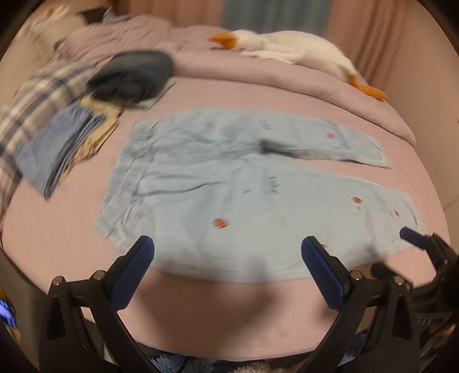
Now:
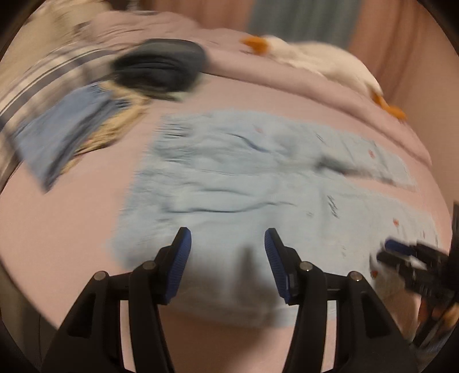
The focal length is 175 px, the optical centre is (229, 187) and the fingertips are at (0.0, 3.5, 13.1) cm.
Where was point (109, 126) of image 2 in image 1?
[91, 140]
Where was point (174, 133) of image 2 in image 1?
[140, 138]
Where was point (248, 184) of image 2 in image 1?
[194, 170]
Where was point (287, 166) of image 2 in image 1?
[229, 153]
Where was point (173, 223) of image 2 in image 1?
[139, 202]
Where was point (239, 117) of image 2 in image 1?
[195, 116]
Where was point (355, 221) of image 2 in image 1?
[298, 197]
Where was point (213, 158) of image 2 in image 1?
[168, 153]
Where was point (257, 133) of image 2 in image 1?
[206, 128]
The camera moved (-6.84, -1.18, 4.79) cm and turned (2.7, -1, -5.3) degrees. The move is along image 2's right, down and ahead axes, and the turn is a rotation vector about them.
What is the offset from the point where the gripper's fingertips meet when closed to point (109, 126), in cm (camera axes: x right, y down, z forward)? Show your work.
Same point in image 1: (91, 140)
Lens distortion: too large to triangulate
Estimated depth: about 22.3 cm
Right of the camera: about -19.4 cm
Down from the camera: about -9.8 cm
Offset = (right, down, depth) - fingertips = (-19.4, -9.8, 22.3) - (0.0, 3.5, 13.1) = (-19.4, -13.3, 9.2) cm
If I closed now, would that point be between the fingertips? no
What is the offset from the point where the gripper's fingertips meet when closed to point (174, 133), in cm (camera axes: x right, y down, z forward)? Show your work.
Same point in image 1: (140, 138)
Lens distortion: too large to triangulate
Estimated depth: about 25.6 cm
Right of the camera: about -8.5 cm
Down from the camera: about -8.4 cm
Offset = (right, down, depth) - fingertips = (-8.5, -8.4, 25.6) - (0.0, 3.5, 13.1) = (-8.5, -11.9, 12.5) cm
If I closed now, would that point be between the fingertips? no
